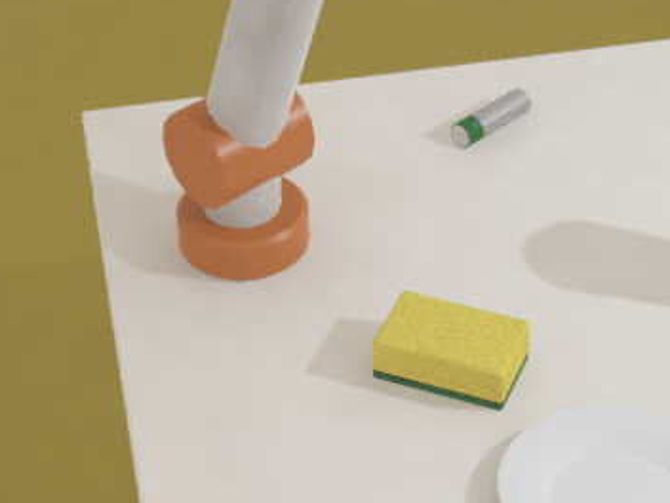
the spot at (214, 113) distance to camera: 4.2 ft
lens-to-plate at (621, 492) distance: 3.9 ft
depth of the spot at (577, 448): 4.0 ft
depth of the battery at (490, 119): 4.9 ft
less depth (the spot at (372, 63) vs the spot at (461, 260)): The spot at (461, 260)
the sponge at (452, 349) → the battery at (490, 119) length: 0.9 ft
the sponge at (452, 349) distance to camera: 4.1 ft
